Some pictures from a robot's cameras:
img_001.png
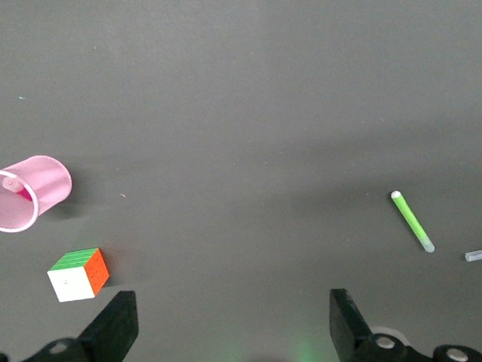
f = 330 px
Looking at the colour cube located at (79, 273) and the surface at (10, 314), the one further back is the surface at (10, 314).
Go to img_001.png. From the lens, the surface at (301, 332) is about 63 centimeters away.
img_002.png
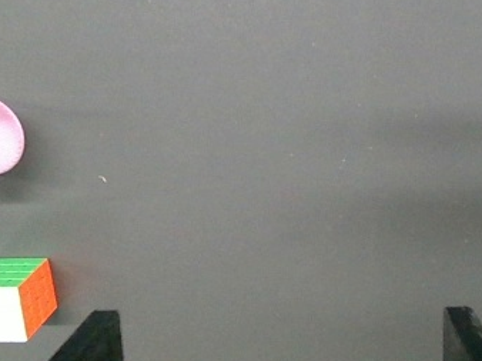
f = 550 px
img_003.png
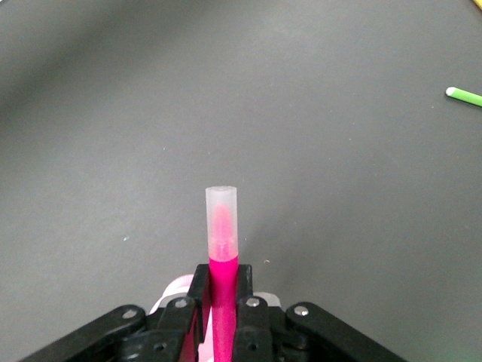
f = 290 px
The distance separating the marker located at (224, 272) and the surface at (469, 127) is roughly 58 centimeters.
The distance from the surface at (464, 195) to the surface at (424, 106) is 17 centimeters.
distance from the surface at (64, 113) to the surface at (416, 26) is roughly 61 centimeters
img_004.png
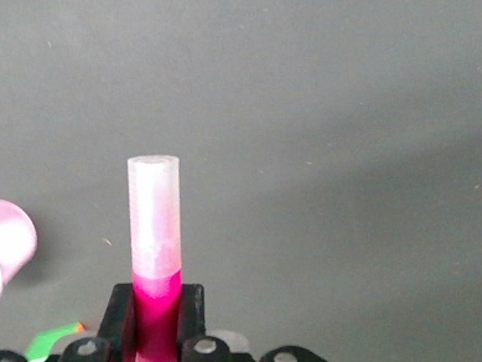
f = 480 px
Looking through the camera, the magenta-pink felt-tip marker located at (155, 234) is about 15 centimeters away.
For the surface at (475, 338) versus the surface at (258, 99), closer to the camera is the surface at (258, 99).
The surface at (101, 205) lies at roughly 52 centimeters from the camera.
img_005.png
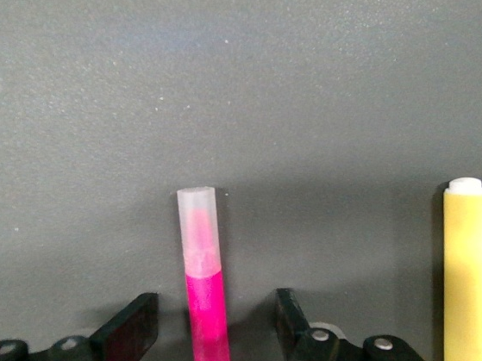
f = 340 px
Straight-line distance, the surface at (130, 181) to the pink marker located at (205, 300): 6 centimeters.
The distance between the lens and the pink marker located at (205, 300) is 14 centimeters.
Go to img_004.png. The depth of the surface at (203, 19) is 47 centimeters.
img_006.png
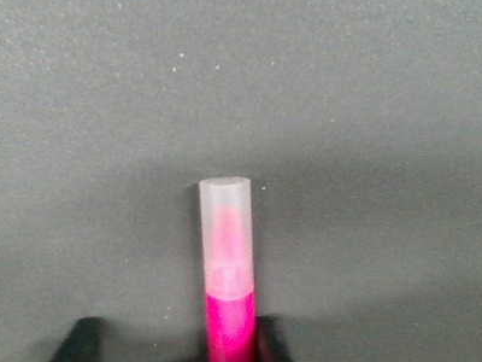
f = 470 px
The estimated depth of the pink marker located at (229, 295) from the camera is 14 centimeters.
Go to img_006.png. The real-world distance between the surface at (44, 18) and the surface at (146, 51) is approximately 3 centimeters.
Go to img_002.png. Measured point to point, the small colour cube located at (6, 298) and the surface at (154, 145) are 20 centimeters apart.
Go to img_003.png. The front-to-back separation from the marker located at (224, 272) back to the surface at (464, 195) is 35 centimeters.
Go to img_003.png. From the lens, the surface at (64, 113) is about 41 centimeters away.
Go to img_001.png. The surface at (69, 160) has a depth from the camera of 53 centimeters.
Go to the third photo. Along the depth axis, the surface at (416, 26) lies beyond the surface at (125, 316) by 42 centimeters.
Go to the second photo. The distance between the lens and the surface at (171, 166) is 55 centimeters.
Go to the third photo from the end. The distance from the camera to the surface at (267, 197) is 52 centimeters.
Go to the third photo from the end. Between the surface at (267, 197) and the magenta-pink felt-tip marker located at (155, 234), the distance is 38 centimeters.
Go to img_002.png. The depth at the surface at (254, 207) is 55 centimeters.
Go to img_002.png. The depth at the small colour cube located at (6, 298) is 56 centimeters.
